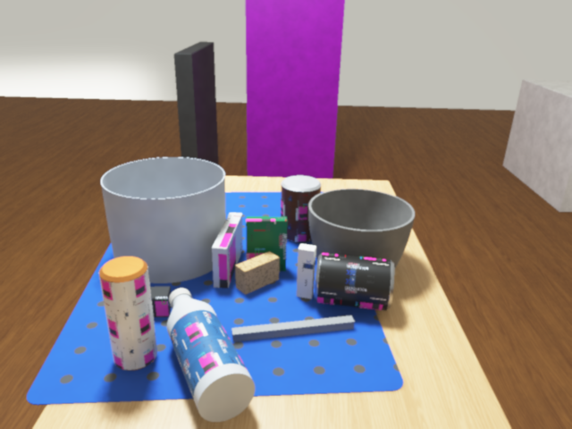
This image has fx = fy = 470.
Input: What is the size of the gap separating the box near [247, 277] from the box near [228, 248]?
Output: About 1.2 cm
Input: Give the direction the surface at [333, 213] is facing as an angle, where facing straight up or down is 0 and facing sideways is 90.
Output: About 81°
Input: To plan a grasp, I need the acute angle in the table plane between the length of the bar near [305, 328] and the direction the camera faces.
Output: About 78°
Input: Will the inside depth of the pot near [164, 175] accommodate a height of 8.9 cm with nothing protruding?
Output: Yes
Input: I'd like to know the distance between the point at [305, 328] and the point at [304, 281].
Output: About 8.8 cm
